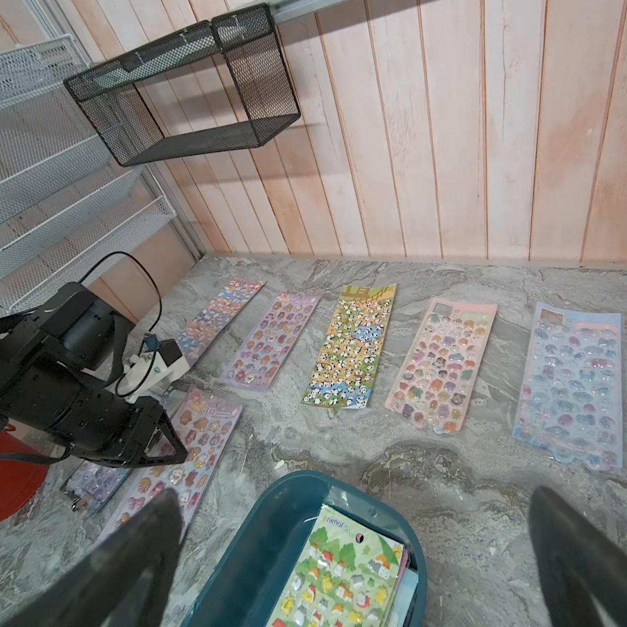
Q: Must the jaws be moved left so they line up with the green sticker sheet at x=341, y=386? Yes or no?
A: Yes.
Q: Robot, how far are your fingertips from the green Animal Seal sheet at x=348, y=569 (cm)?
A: 28.1
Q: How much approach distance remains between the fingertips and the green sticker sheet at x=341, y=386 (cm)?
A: 32.7
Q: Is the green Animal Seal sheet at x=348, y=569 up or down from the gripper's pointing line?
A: down
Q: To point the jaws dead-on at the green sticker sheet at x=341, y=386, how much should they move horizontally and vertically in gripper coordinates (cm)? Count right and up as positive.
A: (-2.6, -21.7)
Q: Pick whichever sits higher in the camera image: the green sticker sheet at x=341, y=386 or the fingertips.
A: The green sticker sheet at x=341, y=386.
